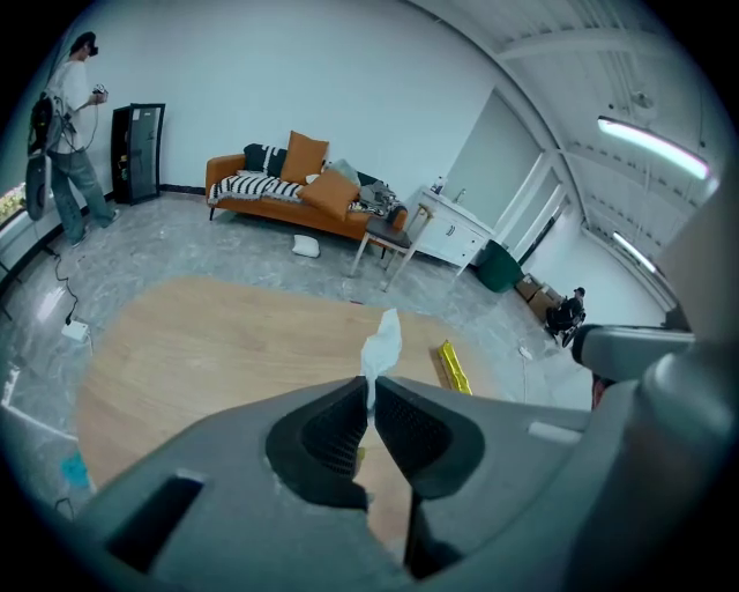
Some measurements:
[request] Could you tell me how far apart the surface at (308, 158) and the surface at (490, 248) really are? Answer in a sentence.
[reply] My estimate is 2.79 m.
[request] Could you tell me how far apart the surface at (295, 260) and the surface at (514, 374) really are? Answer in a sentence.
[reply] My estimate is 2.12 m.
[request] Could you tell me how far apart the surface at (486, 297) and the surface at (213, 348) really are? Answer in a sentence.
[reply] My estimate is 2.83 m.
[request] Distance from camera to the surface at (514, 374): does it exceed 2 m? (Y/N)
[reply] N
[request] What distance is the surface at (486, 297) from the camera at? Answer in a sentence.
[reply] The depth is 2.25 m.
